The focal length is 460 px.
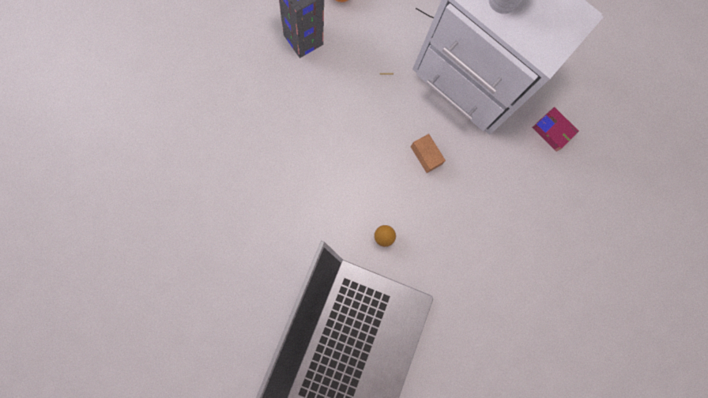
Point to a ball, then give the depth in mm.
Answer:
[385,235], 1013 mm

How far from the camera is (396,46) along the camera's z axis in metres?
1.164

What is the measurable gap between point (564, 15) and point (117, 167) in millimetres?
997

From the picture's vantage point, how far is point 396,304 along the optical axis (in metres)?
1.021

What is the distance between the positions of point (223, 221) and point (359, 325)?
1.268 ft

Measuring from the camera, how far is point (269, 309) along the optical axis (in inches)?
39.76

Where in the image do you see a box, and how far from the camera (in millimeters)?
(555, 129), 1123 millimeters

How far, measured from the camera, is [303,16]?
983mm

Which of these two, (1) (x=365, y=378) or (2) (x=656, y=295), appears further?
(2) (x=656, y=295)

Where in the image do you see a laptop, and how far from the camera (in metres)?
(347, 334), 1.000 metres

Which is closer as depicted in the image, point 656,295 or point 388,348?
point 388,348

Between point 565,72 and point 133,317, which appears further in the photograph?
point 565,72

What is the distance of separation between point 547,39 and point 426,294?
580 mm

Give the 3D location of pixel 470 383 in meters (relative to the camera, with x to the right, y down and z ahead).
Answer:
(0.257, 0.407, 1.011)

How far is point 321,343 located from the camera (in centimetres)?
99.2

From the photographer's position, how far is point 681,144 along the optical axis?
1.170 meters

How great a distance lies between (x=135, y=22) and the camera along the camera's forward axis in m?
1.124

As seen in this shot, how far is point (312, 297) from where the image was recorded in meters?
0.883

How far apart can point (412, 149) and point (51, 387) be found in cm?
93.3

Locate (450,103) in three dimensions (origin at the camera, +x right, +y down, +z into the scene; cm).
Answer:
(22.3, -22.1, 105.5)
